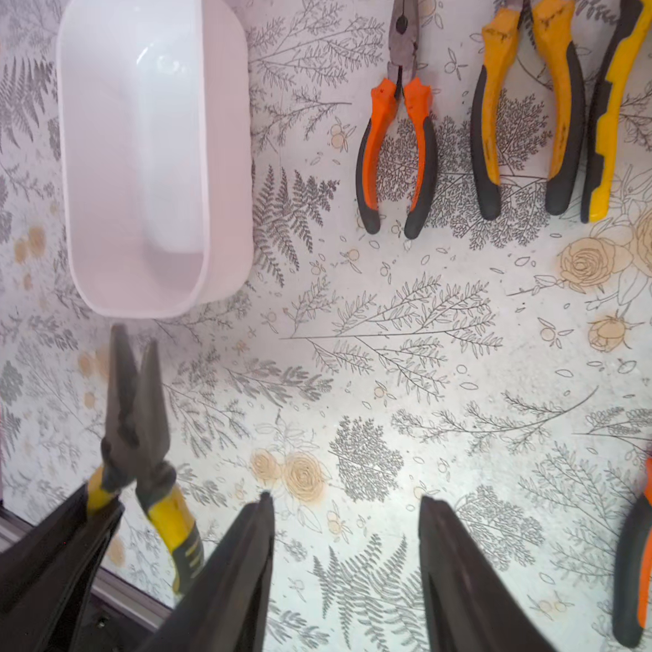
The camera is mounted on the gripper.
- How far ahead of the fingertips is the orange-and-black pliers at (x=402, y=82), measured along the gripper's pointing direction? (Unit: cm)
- 21.8 centimeters
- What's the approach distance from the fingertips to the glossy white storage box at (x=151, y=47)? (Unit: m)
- 0.344 meters
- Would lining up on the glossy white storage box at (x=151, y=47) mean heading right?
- no
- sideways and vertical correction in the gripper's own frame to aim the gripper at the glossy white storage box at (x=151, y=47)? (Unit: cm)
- 17.8 centimeters left; 14.0 centimeters up
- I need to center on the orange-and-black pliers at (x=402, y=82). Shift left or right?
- right
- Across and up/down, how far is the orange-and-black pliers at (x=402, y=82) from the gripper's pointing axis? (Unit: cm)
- 3.8 centimeters right; 10.6 centimeters up
